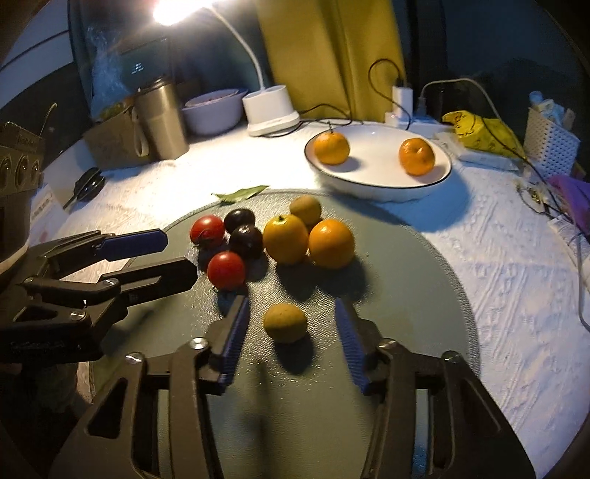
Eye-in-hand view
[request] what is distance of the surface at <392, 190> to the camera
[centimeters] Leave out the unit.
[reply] 17.9
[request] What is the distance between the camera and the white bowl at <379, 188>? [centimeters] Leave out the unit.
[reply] 18.1
